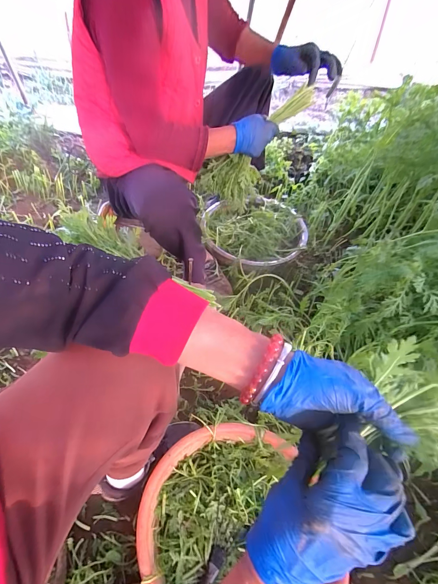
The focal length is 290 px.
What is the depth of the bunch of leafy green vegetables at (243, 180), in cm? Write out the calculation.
Opposite edges: (304, 85), (229, 206)
Actual span ≈ 38.0 cm
Apparent span = sqrt((304 - 229)^2 + (206 - 85)^2) = 142 px
Depth = focal length * actual span / apparent span = 290 * 38.0 / 142 = 77.6 cm
